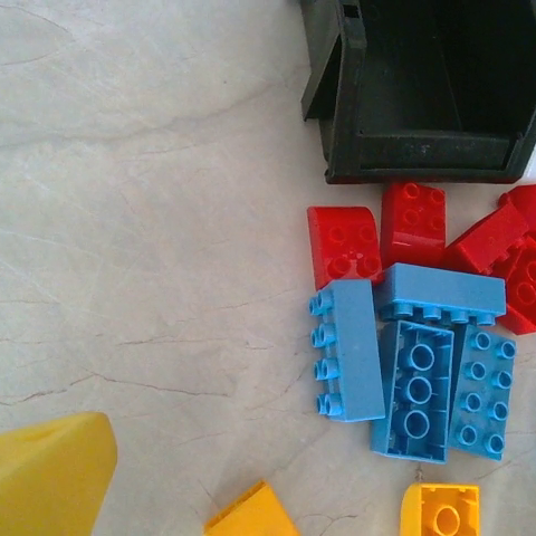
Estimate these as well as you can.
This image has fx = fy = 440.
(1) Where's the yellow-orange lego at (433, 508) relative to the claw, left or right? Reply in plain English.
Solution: In the photo, the yellow-orange lego at (433, 508) is found to the right of the gripper.
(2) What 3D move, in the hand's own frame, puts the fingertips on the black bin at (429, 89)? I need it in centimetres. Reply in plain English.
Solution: Using the gripper's own axes, the move from the fingertips to the black bin at (429, 89) is 6.7 centimetres right, 5.2 centimetres up and 24.8 centimetres forward.
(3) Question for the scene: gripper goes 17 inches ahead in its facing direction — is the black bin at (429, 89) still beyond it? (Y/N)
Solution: N
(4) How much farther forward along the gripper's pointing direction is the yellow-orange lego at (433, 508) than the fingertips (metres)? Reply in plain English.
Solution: Projected onto the approach axis, the distance from the fingertips to the yellow-orange lego at (433, 508) comes to 0.063 metres.
